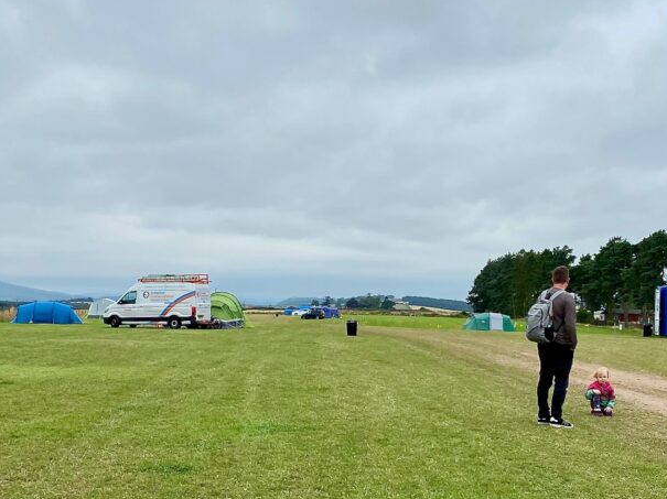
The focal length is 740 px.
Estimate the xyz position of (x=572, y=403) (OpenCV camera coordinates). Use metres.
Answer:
(4.32, 2.88, 13.40)

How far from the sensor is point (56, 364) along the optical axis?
18.9m

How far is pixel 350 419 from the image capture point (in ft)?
35.5

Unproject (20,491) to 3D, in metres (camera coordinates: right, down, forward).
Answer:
(-2.86, 2.23, 6.39)

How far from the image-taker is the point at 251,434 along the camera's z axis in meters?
9.38

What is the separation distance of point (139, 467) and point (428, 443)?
3626 mm

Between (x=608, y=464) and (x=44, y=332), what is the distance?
35.6 metres

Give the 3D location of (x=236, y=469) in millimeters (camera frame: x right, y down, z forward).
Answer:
(-1023, 2333, 7454)

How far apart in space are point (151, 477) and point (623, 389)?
470 inches

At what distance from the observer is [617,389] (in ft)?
51.9

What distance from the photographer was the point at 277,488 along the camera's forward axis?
6.75m

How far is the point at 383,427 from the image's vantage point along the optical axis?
1013 centimetres

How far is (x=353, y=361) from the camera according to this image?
70.3ft

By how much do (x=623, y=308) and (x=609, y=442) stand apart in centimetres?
7674

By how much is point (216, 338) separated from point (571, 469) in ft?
91.4

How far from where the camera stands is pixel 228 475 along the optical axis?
721cm

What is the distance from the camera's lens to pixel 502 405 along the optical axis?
12.8 metres

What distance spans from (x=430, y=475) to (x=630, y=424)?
5.07 meters
